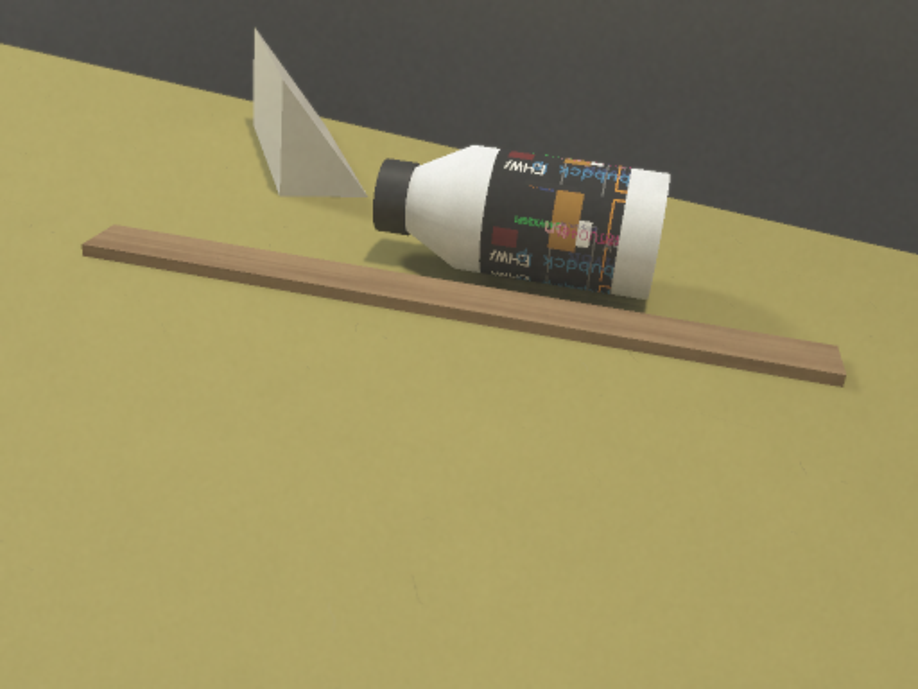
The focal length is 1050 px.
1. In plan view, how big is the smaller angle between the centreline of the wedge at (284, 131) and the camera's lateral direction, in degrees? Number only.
75
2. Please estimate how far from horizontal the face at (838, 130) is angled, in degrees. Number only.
90
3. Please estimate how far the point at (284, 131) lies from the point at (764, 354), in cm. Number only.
24
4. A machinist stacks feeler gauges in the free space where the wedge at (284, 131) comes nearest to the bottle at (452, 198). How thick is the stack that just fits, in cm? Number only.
6
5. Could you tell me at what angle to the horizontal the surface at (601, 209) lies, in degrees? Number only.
55
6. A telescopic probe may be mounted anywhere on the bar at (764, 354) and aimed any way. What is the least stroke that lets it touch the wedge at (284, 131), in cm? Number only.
8
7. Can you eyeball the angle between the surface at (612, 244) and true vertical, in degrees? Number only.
6
